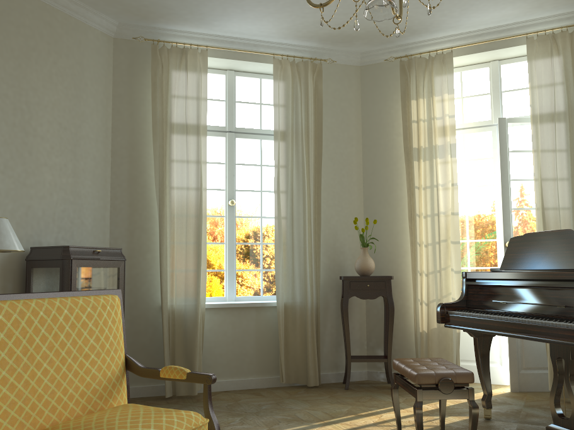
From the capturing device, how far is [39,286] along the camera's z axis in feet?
14.1

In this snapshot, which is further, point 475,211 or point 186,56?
point 475,211

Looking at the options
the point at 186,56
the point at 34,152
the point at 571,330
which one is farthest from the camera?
the point at 186,56

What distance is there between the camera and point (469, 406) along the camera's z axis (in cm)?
336

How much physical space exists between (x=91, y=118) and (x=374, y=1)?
3779 millimetres

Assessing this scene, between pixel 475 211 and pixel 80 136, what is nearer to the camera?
pixel 80 136

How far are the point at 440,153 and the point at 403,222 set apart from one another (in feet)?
2.71

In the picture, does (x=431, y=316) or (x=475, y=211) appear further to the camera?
(x=475, y=211)

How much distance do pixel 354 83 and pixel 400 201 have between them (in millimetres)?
1444

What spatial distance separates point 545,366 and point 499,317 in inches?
79.3

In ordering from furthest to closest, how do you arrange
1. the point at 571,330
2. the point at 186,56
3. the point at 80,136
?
the point at 186,56
the point at 80,136
the point at 571,330

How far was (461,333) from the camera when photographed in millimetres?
5913

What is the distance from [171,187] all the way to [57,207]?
106 centimetres

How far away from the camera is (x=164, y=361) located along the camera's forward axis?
16.8ft

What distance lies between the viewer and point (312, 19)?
214 inches

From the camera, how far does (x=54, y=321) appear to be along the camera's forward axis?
238 cm

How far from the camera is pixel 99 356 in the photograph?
257cm

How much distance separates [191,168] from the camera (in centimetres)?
546

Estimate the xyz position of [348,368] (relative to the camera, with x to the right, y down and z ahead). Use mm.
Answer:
(616, 1535, 5569)

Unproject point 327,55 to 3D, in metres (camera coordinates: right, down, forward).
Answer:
(0.44, -1.76, 6.19)

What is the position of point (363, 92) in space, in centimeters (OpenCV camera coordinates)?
(86, -139, 633)

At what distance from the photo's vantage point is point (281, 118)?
19.3 ft

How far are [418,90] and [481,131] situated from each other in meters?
0.83
